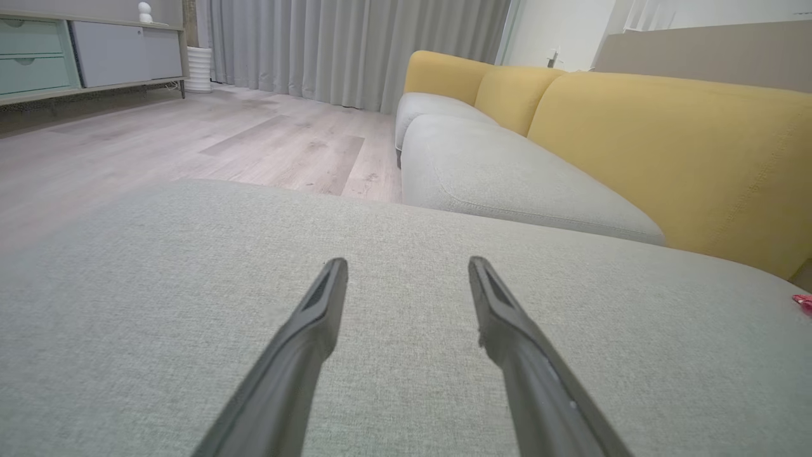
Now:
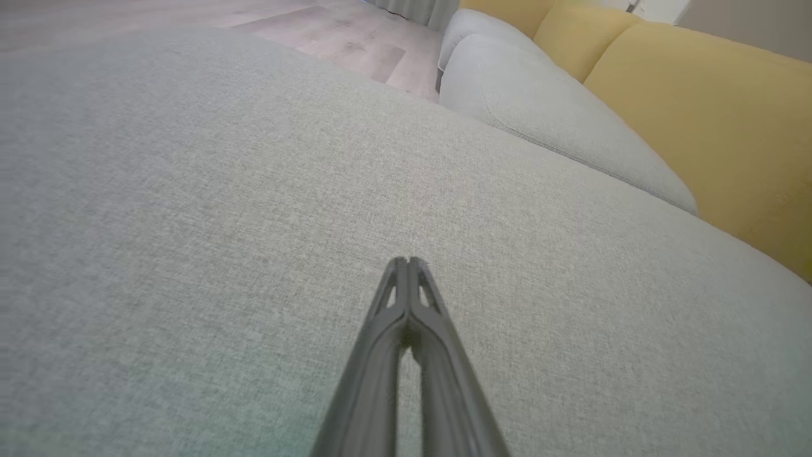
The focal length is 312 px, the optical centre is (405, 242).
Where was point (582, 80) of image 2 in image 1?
[526, 133]
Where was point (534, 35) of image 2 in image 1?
[474, 102]
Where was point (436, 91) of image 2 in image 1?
[398, 168]
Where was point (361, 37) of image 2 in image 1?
[322, 135]
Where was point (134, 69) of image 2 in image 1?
[100, 258]
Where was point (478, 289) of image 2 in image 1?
[448, 418]
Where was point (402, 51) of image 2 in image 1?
[361, 138]
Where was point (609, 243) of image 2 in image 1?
[572, 317]
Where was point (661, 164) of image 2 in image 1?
[615, 198]
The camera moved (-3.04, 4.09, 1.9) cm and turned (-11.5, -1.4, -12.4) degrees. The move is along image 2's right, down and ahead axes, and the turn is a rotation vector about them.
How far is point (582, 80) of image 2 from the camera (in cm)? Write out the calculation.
In image 1: (526, 133)
Lens distortion: small
With the camera's turn undone = (526, 133) rotated by (11.5, 1.4, 12.4) degrees = (576, 89)
Parallax in y = 89 - 80 = 9 px, too small to triangulate
Estimated depth: about 145.3 cm
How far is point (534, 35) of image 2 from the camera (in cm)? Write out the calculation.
In image 1: (474, 102)
Lens distortion: small
With the camera's turn undone = (474, 102) rotated by (11.5, 1.4, 12.4) degrees = (530, 40)
Parallax in y = 40 - 35 = 5 px, too small to triangulate
Estimated depth: about 225.4 cm
